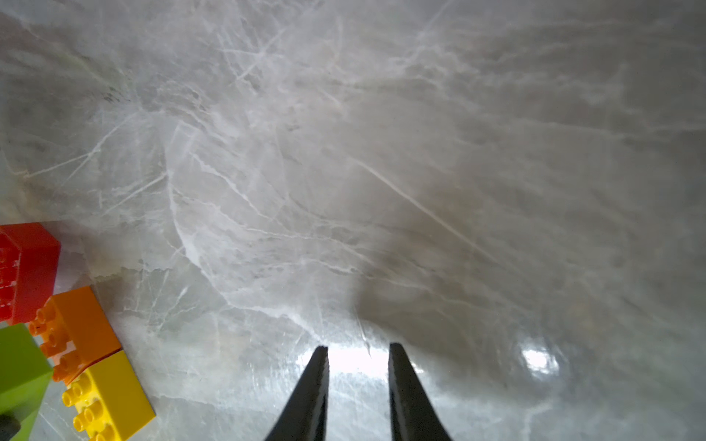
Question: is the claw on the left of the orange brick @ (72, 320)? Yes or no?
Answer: No

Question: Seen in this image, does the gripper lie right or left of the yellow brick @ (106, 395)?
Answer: Right

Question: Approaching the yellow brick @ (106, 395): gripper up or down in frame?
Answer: Down

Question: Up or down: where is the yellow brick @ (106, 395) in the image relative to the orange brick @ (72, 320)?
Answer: Down

